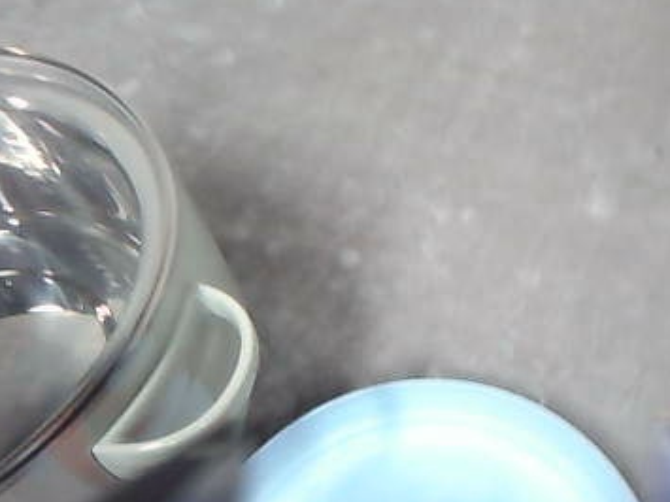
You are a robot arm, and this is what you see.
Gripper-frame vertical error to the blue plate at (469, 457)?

down: 5.8 in

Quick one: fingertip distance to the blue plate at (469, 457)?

10.5 in

